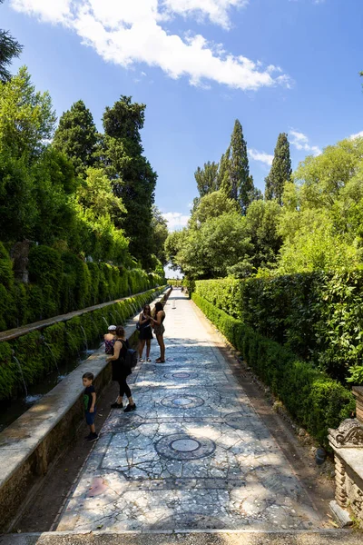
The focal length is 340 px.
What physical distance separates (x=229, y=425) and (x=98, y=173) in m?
24.0

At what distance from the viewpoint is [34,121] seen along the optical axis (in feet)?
53.7

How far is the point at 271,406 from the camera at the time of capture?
6.07 m

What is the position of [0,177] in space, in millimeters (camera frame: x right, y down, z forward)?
(-4691, -2457, 8820)

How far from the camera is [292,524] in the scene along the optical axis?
9.62 ft

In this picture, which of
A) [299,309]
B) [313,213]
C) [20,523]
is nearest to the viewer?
[20,523]

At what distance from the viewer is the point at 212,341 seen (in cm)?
1264

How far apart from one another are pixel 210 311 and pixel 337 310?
13297mm

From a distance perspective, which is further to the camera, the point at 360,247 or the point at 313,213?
the point at 313,213

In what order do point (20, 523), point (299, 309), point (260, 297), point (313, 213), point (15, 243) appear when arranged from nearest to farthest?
point (20, 523)
point (299, 309)
point (260, 297)
point (15, 243)
point (313, 213)

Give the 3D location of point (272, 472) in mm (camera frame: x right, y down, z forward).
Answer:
(1029, 2257, 3840)

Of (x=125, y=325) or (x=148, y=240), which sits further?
(x=148, y=240)

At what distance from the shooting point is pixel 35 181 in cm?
1194

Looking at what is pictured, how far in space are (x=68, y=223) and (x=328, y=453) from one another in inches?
457

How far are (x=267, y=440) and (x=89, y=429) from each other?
103 inches

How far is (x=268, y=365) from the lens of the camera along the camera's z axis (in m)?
6.55

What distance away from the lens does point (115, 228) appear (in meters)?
31.2

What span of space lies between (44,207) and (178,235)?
147ft

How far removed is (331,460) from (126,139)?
3396cm

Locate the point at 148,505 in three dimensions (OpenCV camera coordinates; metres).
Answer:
(-0.31, 2.17, 3.18)

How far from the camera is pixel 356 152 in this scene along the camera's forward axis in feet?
111

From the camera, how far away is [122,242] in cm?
2298
